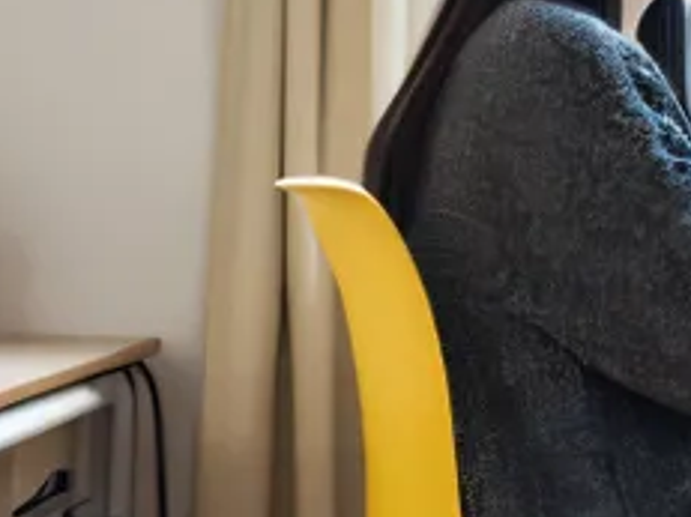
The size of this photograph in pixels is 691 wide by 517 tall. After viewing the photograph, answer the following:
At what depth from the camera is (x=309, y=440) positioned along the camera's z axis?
2.07m

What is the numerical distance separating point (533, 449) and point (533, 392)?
4 centimetres

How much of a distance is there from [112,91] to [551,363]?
1059 millimetres

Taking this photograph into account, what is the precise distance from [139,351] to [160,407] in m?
0.13

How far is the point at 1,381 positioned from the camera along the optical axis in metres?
1.76

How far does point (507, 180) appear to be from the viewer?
129 centimetres

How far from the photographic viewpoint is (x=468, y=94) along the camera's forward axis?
52.4 inches

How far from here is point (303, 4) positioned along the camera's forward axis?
2.07 m

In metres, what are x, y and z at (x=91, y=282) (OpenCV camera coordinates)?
(-0.29, 0.03, 2.25)

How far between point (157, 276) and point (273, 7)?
0.36 meters

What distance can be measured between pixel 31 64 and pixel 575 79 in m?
1.12

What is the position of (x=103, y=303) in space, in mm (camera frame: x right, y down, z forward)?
(-277, 50, 2250)

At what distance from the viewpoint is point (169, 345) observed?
2.24 metres

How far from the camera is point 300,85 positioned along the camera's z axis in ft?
6.79

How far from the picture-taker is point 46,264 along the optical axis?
2268mm

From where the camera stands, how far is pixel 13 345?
211cm

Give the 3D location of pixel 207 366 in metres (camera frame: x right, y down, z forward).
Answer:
(-0.15, 0.12, 2.10)

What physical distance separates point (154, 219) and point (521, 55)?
39.5 inches
